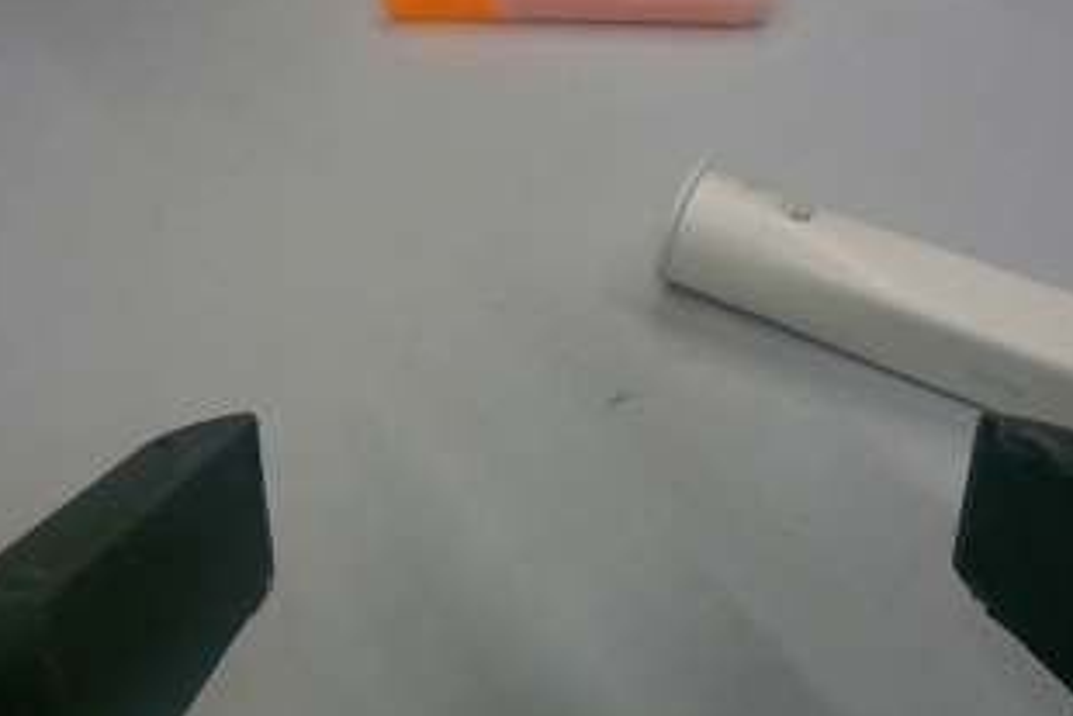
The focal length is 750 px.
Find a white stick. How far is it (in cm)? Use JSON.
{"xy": [908, 309], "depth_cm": 13.8}
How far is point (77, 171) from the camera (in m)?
0.204
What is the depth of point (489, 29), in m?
0.227
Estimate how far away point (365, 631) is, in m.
0.133
